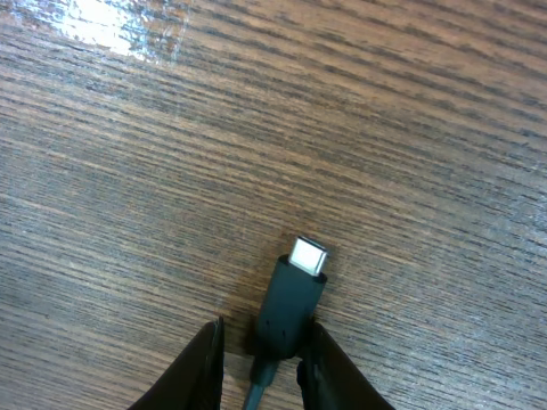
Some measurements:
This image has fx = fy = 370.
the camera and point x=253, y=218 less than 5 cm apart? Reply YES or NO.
NO

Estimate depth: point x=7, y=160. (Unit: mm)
around 87 mm

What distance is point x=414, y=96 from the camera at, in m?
around 0.077 m

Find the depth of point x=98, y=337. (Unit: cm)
around 10.1 cm

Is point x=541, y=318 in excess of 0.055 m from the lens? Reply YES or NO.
YES

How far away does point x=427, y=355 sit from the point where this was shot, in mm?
around 95 mm

